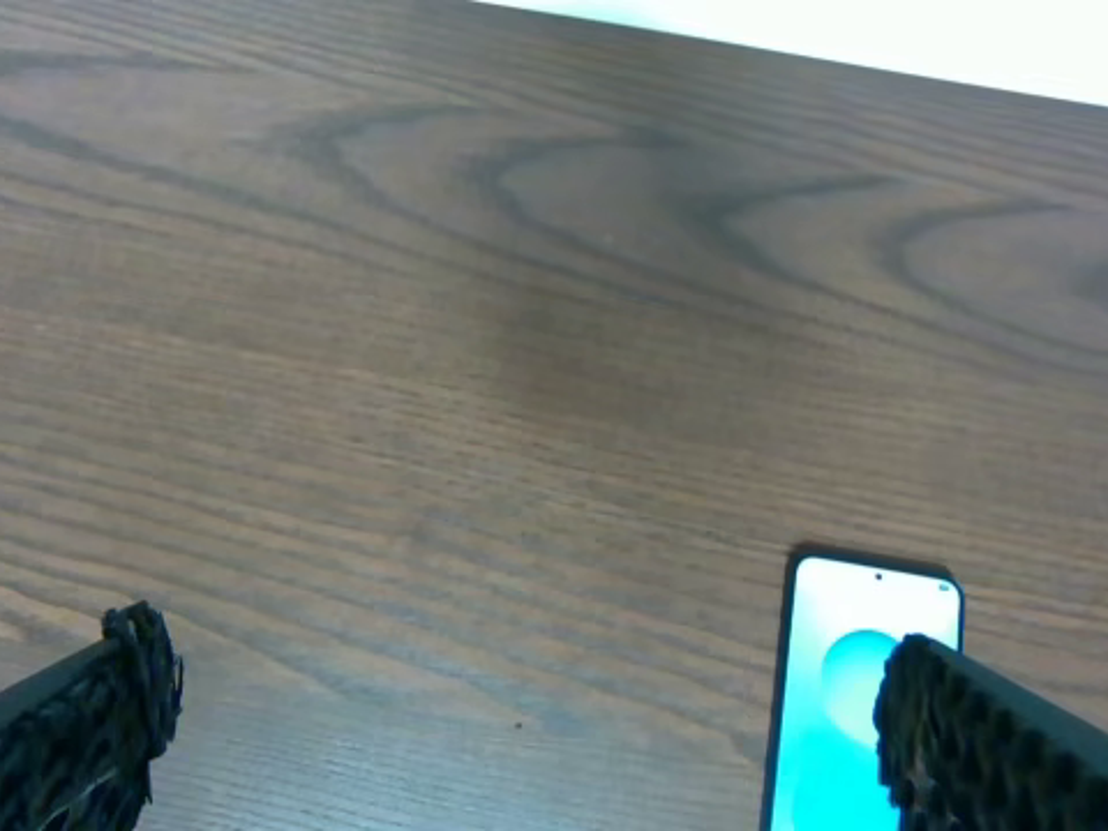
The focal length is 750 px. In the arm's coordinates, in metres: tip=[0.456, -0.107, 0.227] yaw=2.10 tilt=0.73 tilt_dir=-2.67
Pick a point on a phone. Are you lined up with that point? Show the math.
Phone: at (862, 599)
Spot straight below the gripper: (493, 642)
Error right in the image ~ 0.157 m
Error up in the image ~ 0.019 m
Image right, in the arm's axes = (cos(yaw), sin(yaw)) = (cos(2.10), sin(2.10)) = (-0.505, 0.863)
Image up, in the arm's axes = (-sin(yaw), cos(yaw)) = (-0.863, -0.505)
Move = error right * image right + error up * image up = 0.157 * (-0.505, 0.863) + 0.019 * (-0.863, -0.505) = (-0.096, 0.126) m
New position = tip + move = (0.456, -0.107) + (-0.096, 0.126) = (0.360, 0.019) m
Distance to move = sqrt((-0.096)**2 + 0.126**2) = 0.158 m
Lined up (within 0.02 m)? 0.158 >= 0.02, so no
